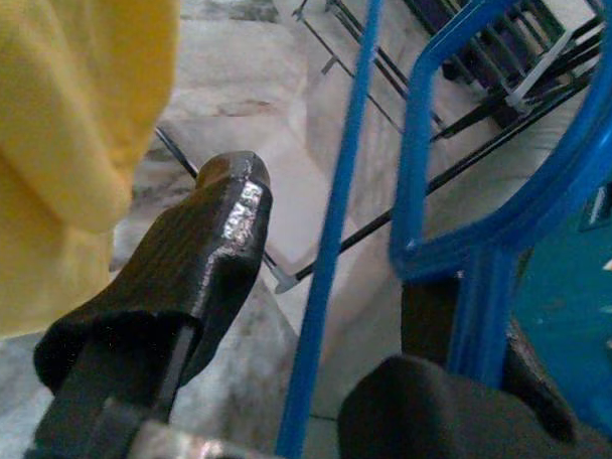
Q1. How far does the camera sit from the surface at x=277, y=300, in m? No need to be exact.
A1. 0.86 metres

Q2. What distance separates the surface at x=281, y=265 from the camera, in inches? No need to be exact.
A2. 33 inches

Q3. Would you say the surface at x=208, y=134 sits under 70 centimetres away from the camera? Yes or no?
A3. no

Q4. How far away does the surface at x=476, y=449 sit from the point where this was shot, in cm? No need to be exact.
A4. 5 centimetres

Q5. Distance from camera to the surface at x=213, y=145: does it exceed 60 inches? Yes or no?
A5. no

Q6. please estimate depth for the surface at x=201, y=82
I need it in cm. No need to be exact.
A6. 99 centimetres

